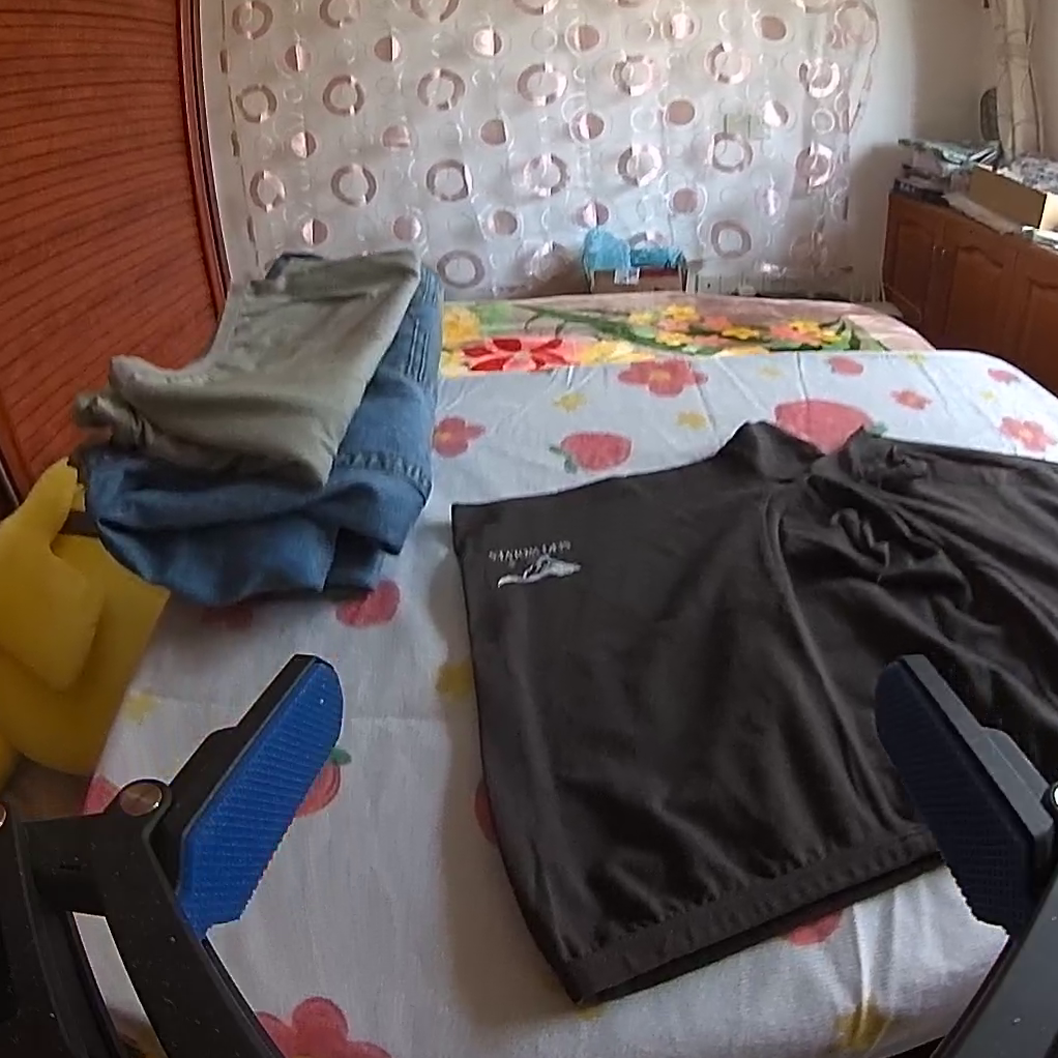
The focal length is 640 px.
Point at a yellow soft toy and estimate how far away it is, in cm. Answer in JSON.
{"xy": [65, 620], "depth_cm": 34.0}
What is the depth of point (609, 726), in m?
0.22
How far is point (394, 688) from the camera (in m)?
0.24
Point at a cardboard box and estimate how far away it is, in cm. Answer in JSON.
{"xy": [1037, 208], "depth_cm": 130.7}
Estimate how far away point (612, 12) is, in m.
1.53
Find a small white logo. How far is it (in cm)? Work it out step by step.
Location: (544, 568)
Edges: (501, 576), (571, 561)
Span in the image = √((571 − 501)² + (576 − 561)²) = 72 px
Actual span ≈ 3.3 cm
Depth = focal length × actual span / span in the image = 640 × 3.3 / 72 = 29.3 cm
